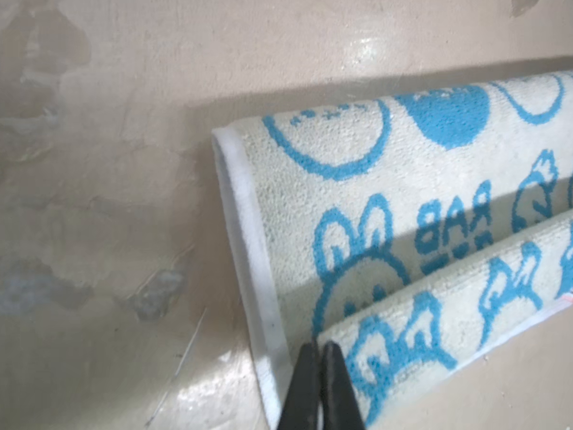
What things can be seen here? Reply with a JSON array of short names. ["towel", "gripper", "floor or tabletop surface"]
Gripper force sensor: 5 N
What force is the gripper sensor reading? The gripper force sensor reads 5 N.
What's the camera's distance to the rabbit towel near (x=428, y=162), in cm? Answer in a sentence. The z-distance from the camera to the rabbit towel near (x=428, y=162) is 12.8 centimeters.
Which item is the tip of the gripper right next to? The folded towel
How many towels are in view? One towel
